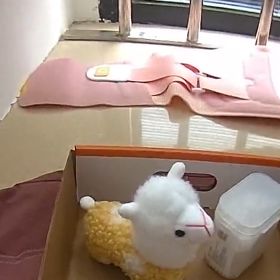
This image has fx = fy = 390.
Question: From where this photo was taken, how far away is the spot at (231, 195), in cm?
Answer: 32.2 cm.

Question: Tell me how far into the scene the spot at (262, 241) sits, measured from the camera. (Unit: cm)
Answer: 33.0 cm.

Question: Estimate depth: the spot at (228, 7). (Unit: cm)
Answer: 78.3 cm.

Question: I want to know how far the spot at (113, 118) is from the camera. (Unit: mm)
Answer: 555 mm.

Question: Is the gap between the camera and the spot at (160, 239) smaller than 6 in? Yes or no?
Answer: No.

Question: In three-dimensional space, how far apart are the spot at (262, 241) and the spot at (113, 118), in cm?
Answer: 29.3 cm.

